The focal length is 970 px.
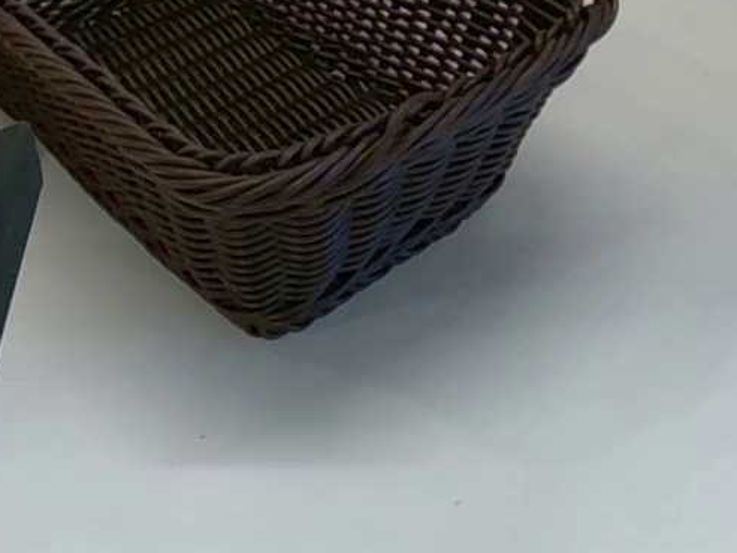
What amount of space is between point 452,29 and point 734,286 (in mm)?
156

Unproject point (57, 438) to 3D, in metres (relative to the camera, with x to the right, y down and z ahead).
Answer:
(-0.105, 0.054, 0.326)

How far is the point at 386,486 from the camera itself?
31.3cm

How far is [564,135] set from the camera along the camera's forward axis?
448 millimetres

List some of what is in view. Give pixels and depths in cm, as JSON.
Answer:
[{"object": "dark basket", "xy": [241, 20], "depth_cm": 50.1}]

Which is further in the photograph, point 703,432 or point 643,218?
point 643,218

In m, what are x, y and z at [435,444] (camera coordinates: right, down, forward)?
(0.021, 0.054, 0.324)

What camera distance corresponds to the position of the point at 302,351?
0.353 metres

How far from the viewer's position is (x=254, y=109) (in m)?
0.446

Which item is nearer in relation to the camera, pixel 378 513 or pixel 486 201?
pixel 378 513

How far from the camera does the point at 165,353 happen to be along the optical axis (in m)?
0.353

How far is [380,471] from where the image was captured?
1.039 ft

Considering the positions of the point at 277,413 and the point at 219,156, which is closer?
the point at 219,156

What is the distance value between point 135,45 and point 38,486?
252 millimetres

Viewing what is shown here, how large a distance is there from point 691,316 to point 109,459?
215 mm

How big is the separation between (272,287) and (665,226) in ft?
0.565

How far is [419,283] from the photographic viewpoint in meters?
0.378

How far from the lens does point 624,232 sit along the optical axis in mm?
400
